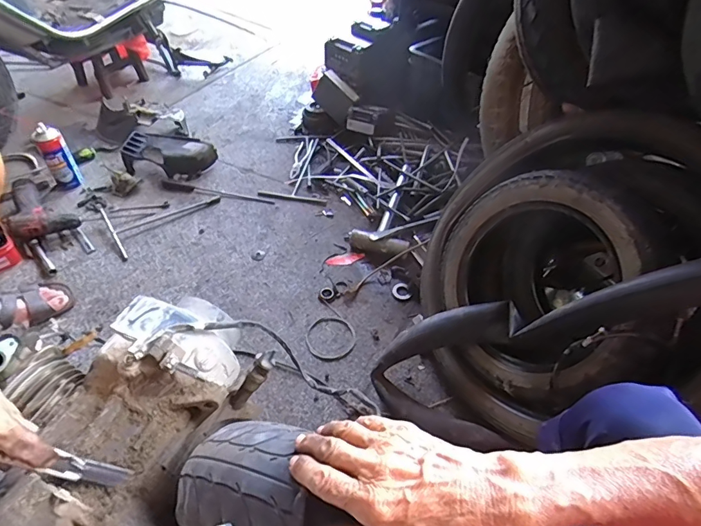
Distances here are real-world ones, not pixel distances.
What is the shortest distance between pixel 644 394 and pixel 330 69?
1352 mm

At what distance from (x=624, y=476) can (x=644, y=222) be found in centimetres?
59.8

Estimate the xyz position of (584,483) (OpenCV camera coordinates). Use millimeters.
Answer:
(153, 143, 285)

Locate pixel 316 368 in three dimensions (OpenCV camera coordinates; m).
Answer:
(-0.067, 0.208, 0.865)

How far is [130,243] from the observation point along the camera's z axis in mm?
1091

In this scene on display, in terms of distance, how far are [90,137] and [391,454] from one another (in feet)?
4.932

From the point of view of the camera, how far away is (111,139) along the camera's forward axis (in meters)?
1.395

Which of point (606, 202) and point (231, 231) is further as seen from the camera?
point (231, 231)

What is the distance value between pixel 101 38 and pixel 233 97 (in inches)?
18.03

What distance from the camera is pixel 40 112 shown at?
146.8 centimetres

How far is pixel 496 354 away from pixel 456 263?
18.2 cm

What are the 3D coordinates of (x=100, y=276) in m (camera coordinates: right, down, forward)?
(-0.581, 0.032, 1.014)

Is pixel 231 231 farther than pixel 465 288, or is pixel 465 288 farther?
pixel 231 231

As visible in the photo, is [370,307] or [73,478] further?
[370,307]

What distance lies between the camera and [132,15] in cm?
145.7

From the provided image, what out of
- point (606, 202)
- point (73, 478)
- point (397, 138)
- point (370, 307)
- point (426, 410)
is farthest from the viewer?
point (397, 138)

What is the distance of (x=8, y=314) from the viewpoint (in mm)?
867

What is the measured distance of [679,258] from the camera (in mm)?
767

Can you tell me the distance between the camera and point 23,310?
886 millimetres

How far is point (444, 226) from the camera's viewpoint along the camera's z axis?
0.915m

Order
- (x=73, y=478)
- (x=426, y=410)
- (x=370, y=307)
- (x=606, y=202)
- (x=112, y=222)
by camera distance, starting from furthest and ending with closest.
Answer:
(x=112, y=222) > (x=370, y=307) > (x=426, y=410) > (x=606, y=202) > (x=73, y=478)

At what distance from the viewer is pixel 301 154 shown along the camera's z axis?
1389mm

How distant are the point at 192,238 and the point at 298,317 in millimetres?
384
